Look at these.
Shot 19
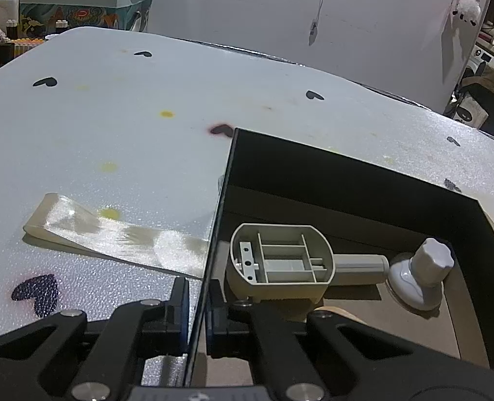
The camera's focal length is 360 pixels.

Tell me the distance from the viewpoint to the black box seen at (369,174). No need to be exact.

Approximately 24 cm.

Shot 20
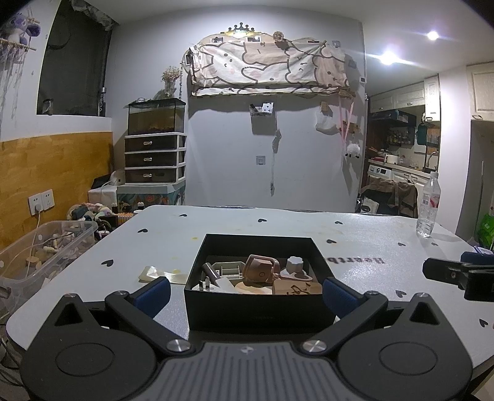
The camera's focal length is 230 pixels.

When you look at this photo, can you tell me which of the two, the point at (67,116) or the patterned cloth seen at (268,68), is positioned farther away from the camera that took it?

The patterned cloth seen at (268,68).

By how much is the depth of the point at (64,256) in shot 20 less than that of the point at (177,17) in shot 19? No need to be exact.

67 cm.

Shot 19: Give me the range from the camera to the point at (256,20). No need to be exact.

Approximately 110 cm.

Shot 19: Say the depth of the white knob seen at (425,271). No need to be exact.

Approximately 23 cm.

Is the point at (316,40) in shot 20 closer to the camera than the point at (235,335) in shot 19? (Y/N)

N.

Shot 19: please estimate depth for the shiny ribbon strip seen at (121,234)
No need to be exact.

Approximately 22 cm.

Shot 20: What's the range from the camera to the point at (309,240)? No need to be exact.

Approximately 42 cm.

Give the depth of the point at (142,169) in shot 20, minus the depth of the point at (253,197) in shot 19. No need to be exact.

93 cm.

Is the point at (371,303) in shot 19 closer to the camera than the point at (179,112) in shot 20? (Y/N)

Y.

